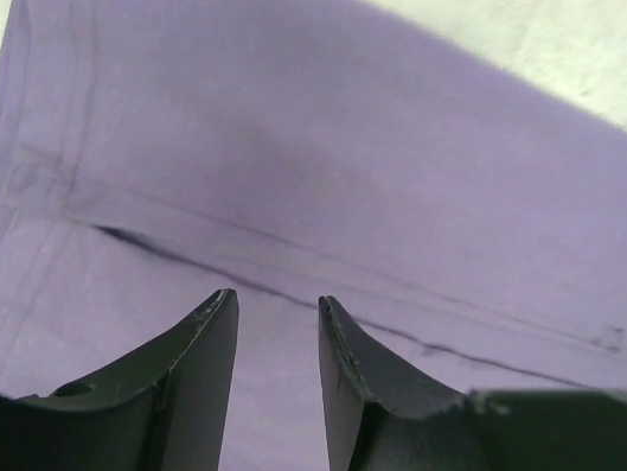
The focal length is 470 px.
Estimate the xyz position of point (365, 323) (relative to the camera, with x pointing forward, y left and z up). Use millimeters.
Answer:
(226, -25, -43)

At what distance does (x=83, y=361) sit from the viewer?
0.201 m

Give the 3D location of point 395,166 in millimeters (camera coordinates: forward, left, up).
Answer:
(198, -34, 29)

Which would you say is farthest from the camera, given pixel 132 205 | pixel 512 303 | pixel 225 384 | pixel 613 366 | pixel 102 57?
pixel 613 366

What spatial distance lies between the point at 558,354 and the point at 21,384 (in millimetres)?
274

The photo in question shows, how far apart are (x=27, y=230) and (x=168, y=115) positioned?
0.072 m

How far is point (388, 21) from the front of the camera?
6.92 inches

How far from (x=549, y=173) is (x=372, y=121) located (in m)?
0.089

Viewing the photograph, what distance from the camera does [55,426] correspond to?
0.135ft

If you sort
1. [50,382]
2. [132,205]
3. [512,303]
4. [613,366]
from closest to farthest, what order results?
[132,205] → [50,382] → [512,303] → [613,366]

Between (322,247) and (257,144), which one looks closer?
(257,144)

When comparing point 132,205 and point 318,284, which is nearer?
point 132,205

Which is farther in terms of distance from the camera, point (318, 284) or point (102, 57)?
point (318, 284)

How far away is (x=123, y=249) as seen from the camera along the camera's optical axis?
187 mm

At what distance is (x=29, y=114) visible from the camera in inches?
6.36

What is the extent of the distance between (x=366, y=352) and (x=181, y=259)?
0.120 metres

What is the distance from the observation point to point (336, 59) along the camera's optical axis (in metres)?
0.177

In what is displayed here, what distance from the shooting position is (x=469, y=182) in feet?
0.683

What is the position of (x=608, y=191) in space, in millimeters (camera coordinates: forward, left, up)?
(226, -140, 21)

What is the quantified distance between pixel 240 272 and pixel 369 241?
5.9 cm

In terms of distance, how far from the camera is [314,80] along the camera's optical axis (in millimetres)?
178

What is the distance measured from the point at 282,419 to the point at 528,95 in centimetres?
19.1

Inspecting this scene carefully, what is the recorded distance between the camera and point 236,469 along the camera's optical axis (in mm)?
246
